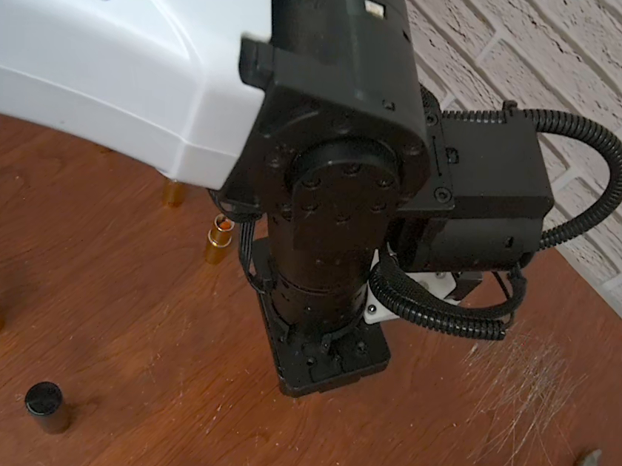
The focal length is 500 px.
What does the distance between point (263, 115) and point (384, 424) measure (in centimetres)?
36.7

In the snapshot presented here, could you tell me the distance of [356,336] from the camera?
30.4 cm

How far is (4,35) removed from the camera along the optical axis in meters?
0.124

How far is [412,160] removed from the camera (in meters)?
0.165

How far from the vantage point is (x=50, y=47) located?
127mm

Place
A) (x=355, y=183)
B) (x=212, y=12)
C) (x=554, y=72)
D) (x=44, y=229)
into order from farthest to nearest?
(x=554, y=72) > (x=44, y=229) > (x=355, y=183) > (x=212, y=12)

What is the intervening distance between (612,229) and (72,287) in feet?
1.945

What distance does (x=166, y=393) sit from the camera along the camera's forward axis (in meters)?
0.398

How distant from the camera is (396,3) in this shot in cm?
17.2

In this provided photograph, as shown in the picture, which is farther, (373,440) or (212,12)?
(373,440)

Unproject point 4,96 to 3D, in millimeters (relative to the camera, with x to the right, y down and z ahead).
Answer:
(-80, -33, 139)

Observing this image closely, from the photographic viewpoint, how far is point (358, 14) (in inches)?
6.26

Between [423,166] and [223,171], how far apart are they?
66 millimetres

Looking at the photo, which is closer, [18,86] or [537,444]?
[18,86]

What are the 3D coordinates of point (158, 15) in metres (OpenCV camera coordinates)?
(-0.036, -0.049, 0.128)

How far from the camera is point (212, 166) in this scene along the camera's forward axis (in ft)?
0.512

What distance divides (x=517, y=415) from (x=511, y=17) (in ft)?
1.325

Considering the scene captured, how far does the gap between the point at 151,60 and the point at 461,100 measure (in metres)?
0.585

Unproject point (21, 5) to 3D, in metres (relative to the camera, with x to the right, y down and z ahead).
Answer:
(-0.064, -0.047, 0.118)

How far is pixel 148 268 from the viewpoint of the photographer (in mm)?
437

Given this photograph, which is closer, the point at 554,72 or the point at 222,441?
the point at 222,441

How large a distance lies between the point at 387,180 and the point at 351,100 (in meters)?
0.029

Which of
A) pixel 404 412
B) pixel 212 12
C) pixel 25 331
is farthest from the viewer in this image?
pixel 404 412
